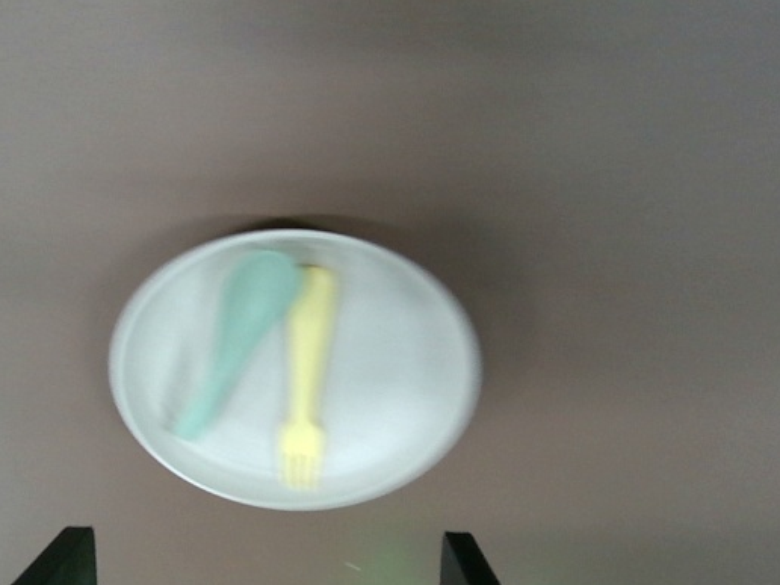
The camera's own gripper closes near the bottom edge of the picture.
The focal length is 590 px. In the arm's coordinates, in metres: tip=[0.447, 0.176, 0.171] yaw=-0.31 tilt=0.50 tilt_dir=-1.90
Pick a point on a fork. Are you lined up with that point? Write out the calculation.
Fork: pixel (310, 315)
Spot straight below the gripper: (287, 283)
Gap right in the image ≈ 0.011 m
Gap up in the image ≈ -0.023 m
Image right, in the arm's axes = (cos(yaw), sin(yaw)) = (cos(-0.31), sin(-0.31)) = (0.952, -0.305)
Image up, in the arm's axes = (-sin(yaw), cos(yaw)) = (0.305, 0.952)
Move = gap right · image right + gap up · image up = 0.011 · (0.952, -0.305) + (-0.023) · (0.305, 0.952) = (0.003, -0.025) m
Goal = tip + move = (0.447, 0.176) + (0.003, -0.025) = (0.450, 0.151) m
Distance to move = √(0.003² + (-0.025)²) = 0.025 m
Lined up (within 0.02 m)? 0.025 ≥ 0.02, so no
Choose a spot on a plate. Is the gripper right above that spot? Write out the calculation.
Plate: pixel (401, 389)
Spot straight below the gripper: (287, 283)
Gap right in the image ≈ 0.065 m
Gap up in the image ≈ -0.079 m
Image right, in the arm's axes = (cos(yaw), sin(yaw)) = (cos(-0.31), sin(-0.31)) = (0.952, -0.305)
Image up, in the arm's axes = (-sin(yaw), cos(yaw)) = (0.305, 0.952)
Move = gap right · image right + gap up · image up = 0.065 · (0.952, -0.305) + (-0.079) · (0.305, 0.952) = (0.038, -0.095) m
Goal = tip + move = (0.447, 0.176) + (0.038, -0.095) = (0.485, 0.081) m
Distance to move = √(0.038² + (-0.095)²) = 0.102 m
Lined up (within 0.02 m)? 0.102 ≥ 0.02, so no
